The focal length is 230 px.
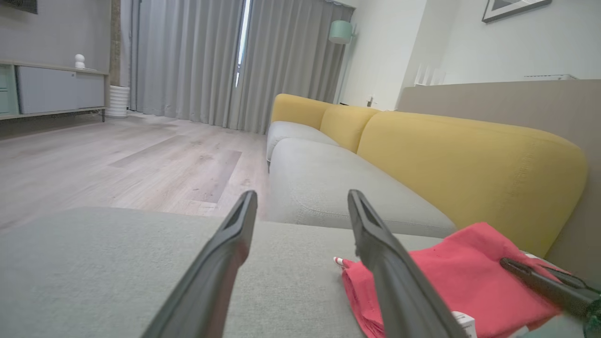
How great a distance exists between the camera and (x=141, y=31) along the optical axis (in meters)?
2.968

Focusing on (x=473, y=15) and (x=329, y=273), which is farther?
(x=473, y=15)

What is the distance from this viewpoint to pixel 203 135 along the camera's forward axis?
8.647 ft

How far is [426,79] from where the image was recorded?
172.2 centimetres

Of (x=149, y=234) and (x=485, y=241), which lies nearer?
(x=485, y=241)

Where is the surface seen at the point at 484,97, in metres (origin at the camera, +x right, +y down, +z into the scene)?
(0.893, -0.391, 1.081)

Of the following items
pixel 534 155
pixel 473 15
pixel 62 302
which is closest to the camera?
pixel 62 302

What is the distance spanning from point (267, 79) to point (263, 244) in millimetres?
3460

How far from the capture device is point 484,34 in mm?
1415

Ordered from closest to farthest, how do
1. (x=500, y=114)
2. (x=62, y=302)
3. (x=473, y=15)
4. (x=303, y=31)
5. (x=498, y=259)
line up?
(x=62, y=302)
(x=498, y=259)
(x=500, y=114)
(x=473, y=15)
(x=303, y=31)

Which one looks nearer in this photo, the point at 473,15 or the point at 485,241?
the point at 485,241

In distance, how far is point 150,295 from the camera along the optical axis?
0.222 m

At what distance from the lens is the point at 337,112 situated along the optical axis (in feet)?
7.389

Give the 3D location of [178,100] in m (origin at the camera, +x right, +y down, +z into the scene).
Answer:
(-1.775, -1.136, 3.309)

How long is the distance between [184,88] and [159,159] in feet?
6.931

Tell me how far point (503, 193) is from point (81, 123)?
3.066 meters

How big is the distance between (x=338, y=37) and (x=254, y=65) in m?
1.234

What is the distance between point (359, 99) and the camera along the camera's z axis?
2606mm

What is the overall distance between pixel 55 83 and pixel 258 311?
2.452 meters

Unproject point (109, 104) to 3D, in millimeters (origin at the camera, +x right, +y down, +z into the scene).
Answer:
(-1989, -773, 2321)

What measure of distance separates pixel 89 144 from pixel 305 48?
2885 millimetres

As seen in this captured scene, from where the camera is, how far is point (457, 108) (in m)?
1.234

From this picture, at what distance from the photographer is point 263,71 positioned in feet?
11.003
